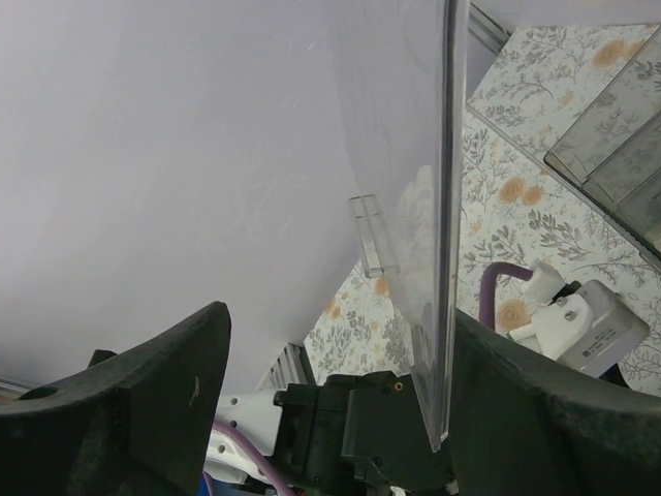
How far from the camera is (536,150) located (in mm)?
599

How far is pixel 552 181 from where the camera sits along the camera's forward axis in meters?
0.554

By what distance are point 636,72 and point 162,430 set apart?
0.623 meters

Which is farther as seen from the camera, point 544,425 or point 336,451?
point 336,451

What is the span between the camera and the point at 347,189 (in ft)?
2.860

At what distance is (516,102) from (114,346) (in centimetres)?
85.1

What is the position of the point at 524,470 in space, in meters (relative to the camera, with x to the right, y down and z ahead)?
(0.033, 0.038, 0.074)

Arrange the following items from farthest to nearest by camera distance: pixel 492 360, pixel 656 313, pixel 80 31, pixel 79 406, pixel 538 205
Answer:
pixel 80 31, pixel 538 205, pixel 656 313, pixel 492 360, pixel 79 406

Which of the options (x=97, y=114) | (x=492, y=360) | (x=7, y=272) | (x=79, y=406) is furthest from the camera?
(x=7, y=272)

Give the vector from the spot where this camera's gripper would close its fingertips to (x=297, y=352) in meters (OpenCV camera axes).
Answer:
(-0.068, 0.201, 0.790)

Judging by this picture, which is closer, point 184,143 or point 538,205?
point 538,205

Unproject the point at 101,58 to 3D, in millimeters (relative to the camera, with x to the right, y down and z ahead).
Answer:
(-349, -289, 678)

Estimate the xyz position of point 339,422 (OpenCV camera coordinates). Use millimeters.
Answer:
(6, 117, 298)

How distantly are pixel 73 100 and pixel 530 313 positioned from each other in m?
0.719

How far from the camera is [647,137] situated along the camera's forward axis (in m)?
0.468

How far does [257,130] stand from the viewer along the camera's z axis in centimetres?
78.3

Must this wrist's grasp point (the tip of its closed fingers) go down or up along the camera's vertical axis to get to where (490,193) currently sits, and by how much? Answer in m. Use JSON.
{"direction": "up", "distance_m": 0.097}

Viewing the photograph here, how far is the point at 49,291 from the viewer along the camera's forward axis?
2.644 ft

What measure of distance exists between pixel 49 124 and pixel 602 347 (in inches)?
30.93

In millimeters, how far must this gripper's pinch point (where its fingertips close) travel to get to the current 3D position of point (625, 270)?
400

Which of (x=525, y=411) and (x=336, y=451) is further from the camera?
(x=336, y=451)

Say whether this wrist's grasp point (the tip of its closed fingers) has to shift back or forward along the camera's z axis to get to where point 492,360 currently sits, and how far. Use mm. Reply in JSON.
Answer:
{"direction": "back", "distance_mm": 59}

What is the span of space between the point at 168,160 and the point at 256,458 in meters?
0.594

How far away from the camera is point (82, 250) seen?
791mm

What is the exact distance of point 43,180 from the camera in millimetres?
727

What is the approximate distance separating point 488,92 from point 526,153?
0.193 metres

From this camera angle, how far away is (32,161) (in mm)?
712
